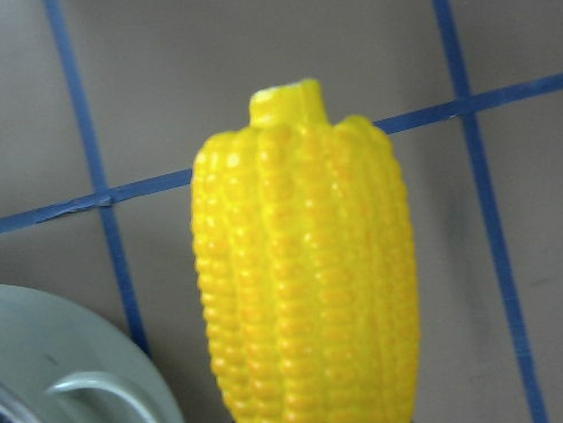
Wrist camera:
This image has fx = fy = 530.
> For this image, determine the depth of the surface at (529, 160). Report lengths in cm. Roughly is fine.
33cm
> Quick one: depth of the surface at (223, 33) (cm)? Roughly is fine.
34cm
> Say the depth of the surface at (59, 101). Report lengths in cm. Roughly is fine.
35cm
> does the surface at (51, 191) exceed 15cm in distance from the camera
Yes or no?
yes
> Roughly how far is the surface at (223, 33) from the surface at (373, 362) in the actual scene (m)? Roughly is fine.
0.28m
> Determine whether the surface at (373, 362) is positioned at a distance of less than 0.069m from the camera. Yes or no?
no
